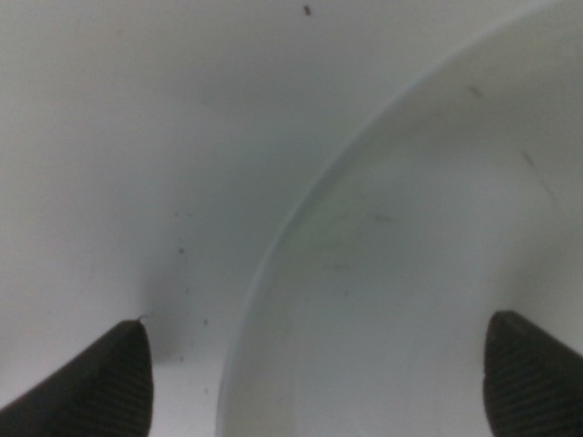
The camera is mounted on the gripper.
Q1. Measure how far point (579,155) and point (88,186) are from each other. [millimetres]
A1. 107 millimetres

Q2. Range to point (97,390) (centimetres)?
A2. 9.3 centimetres

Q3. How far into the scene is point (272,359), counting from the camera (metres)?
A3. 0.131 metres

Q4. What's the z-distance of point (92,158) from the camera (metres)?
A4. 0.118 metres

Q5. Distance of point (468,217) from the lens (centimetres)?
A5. 12.2 centimetres

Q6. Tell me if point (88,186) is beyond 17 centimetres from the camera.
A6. no

